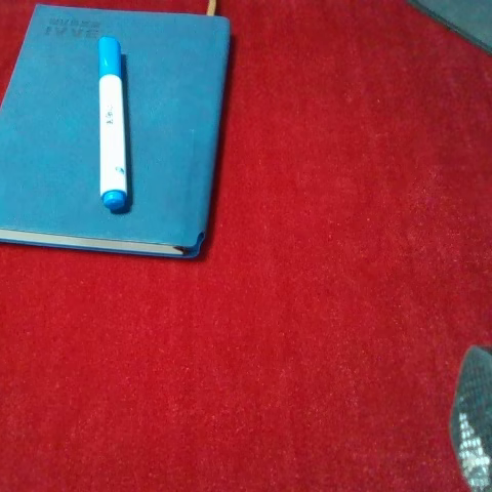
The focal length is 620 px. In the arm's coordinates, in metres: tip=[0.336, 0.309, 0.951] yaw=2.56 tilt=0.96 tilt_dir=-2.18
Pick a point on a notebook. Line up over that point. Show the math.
Notebook: at (164, 153)
Going straight down, the gripper lands: below the image
Gap right in the image ≈ 0.002 m
Gap up in the image ≈ 0.230 m
Image right, in the arm's axes = (cos(yaw), sin(yaw)) = (cos(2.56), sin(2.56)) = (-0.836, 0.549)
Image up, in the arm's axes = (-sin(yaw), cos(yaw)) = (-0.549, -0.836)
Move = gap right * image right + gap up * image up = 0.002 * (-0.836, 0.549) + 0.230 * (-0.549, -0.836) = (-0.128, -0.191) m
Goal = tip + move = (0.336, 0.309) + (-0.128, -0.191) = (0.208, 0.118) m
Distance to move = sqrt((-0.128)^2 + (-0.191)^2) = 0.230 m
Lined up before the move (within 0.02 m)? 0.230 >= 0.02, so no
